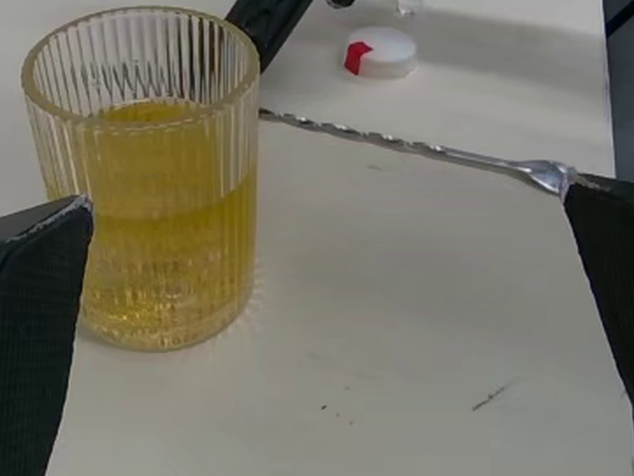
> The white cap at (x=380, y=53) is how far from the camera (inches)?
14.4 inches.
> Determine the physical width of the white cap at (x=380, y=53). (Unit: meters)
0.037 meters.
